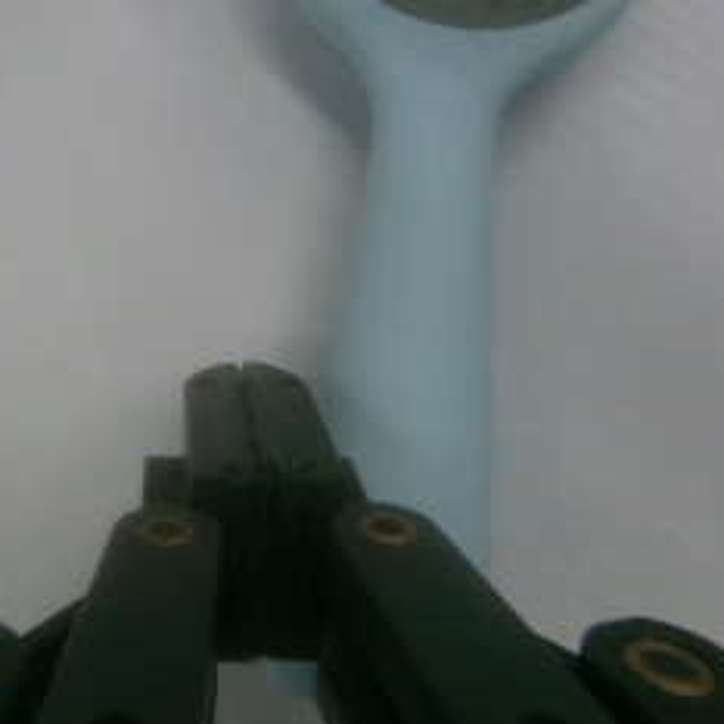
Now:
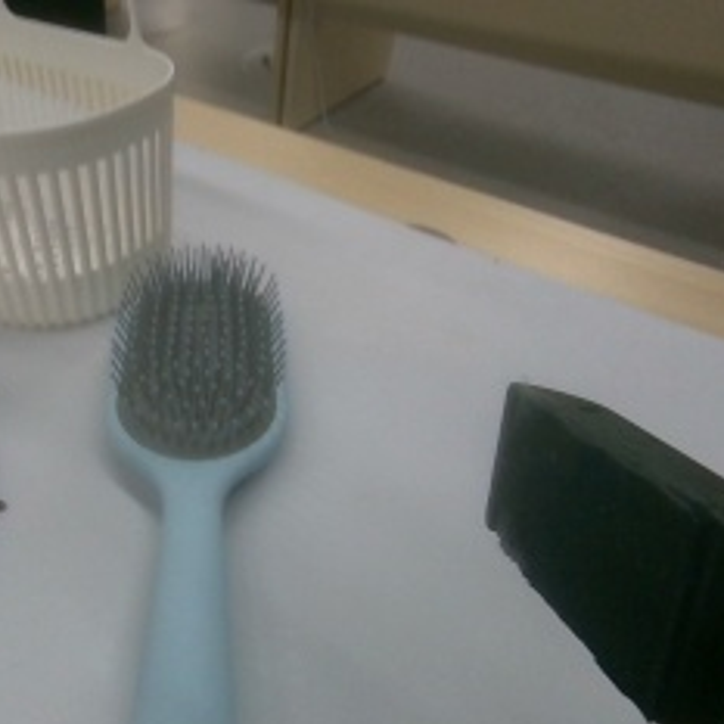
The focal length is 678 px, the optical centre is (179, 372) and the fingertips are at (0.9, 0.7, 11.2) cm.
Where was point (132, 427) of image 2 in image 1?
out of view
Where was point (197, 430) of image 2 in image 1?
out of view
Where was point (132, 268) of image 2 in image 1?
out of view
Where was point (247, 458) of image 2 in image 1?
[561, 29]
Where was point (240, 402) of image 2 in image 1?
out of view
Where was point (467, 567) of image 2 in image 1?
out of view
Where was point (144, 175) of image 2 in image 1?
out of view
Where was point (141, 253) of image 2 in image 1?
out of view
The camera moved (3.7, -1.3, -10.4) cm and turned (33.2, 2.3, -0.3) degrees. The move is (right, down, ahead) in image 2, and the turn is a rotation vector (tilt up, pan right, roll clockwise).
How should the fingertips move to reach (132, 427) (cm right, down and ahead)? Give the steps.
In image 1: out of view, so can't triangulate
Estimated depth ≈ 25.4 cm
Right of the camera = (x − centre x) × depth / focal length = (132 − 179) × 25.4 / 678 = -1.8 cm
Down from the camera = (y − centre y) × depth / focal length = (427 − 372) × 25.4 / 678 = 2.1 cm
Offset = (right, down, depth) − fingertips = (-1.8, 2.1, 25.4) − (0.9, 0.7, 11.2) = (-2.7, 1.4, 14.2) cm
If I closed now, would that point be between the fingertips? no
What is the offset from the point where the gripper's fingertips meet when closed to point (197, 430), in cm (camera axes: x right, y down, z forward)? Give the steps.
In image 1: out of view, so can't triangulate
Estimated depth ≈ 24.5 cm
Right of the camera = (x − centre x) × depth / focal length = (197 − 179) × 24.5 / 678 = 0.7 cm
Down from the camera = (y − centre y) × depth / focal length = (430 − 372) × 24.5 / 678 = 2.1 cm
Offset = (right, down, depth) − fingertips = (0.7, 2.1, 24.5) − (0.9, 0.7, 11.2) = (-0.2, 1.4, 13.3) cm
If I closed now, would that point be between the fingertips? no
